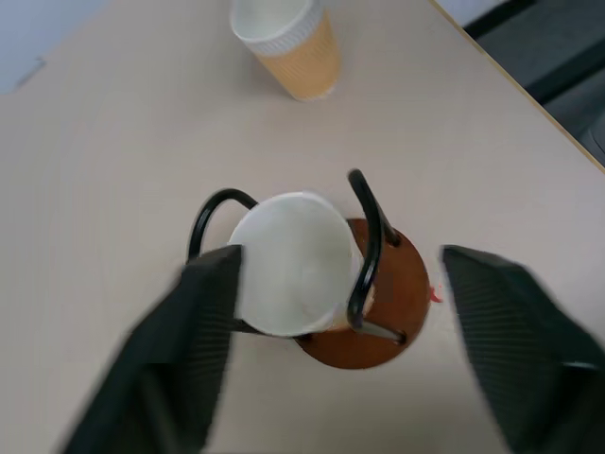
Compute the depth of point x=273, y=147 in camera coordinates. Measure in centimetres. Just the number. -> 32.6
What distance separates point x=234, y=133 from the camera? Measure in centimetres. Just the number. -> 34.6
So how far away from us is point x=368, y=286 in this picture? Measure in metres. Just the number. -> 0.142
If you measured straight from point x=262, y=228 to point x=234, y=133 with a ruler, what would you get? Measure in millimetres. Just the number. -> 171
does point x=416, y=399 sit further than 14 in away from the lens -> No
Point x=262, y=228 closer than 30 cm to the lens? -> Yes
